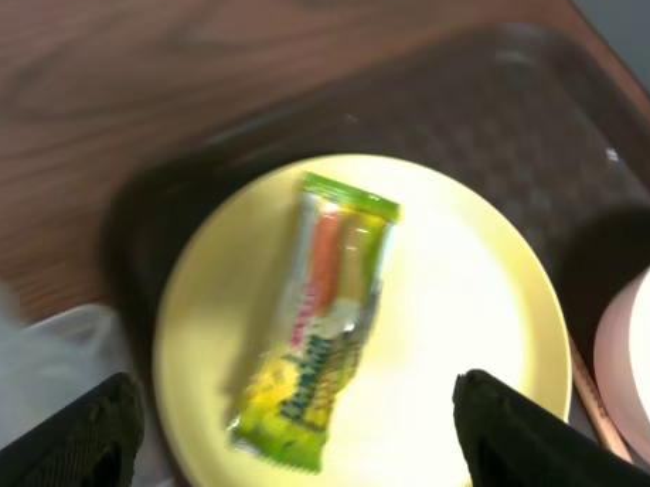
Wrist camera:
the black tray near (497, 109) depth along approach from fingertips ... 210mm
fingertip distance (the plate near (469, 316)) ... 162mm
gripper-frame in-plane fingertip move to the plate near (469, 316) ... 88mm right, then 67mm down
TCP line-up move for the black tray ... 122mm right, then 18mm up
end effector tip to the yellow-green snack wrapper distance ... 135mm
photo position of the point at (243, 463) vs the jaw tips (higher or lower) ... lower
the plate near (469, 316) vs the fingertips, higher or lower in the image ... higher
